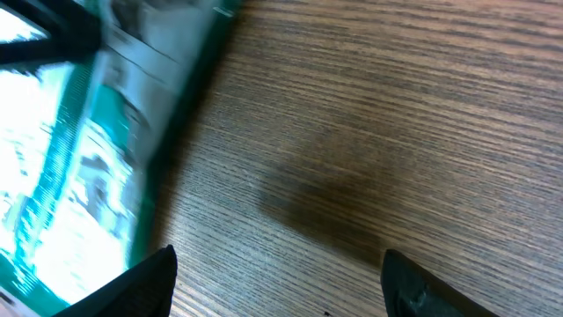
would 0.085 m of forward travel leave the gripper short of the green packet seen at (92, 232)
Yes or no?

No

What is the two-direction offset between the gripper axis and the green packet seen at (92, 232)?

0.102 m left, then 0.031 m down

